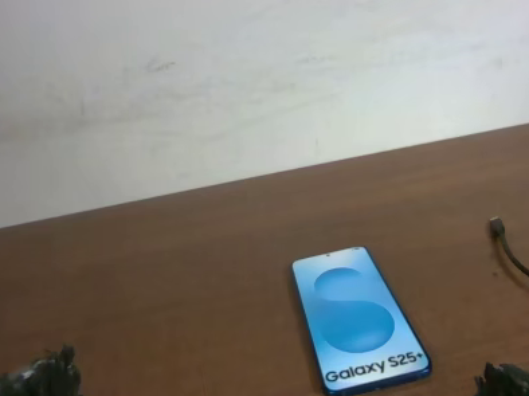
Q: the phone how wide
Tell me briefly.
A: The phone is roughly 7.3 centimeters across.
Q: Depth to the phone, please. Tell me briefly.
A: Relative to the camera, the phone sits at a depth of 31.5 centimeters.
